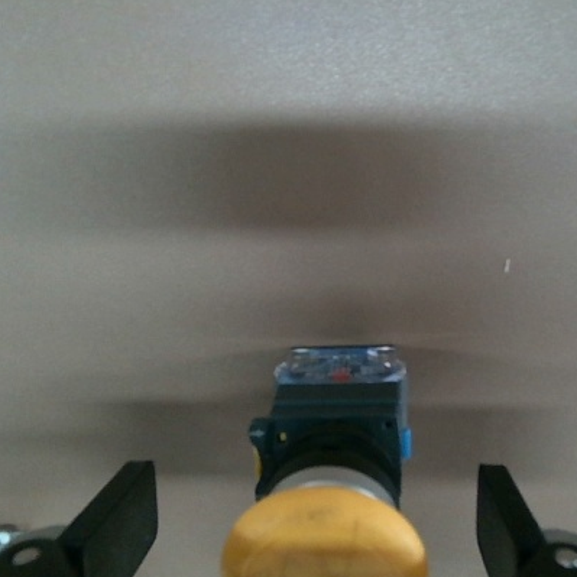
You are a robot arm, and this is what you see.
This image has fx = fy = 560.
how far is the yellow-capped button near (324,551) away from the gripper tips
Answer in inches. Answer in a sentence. Distance from the claw tips to the yellow-capped button near (324,551) is estimated at 2.7in.
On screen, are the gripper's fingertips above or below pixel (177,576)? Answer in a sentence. In the photo, the gripper's fingertips are above pixel (177,576).
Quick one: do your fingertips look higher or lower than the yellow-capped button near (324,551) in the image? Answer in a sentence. In the image, the fingertips appear higher than the yellow-capped button near (324,551).
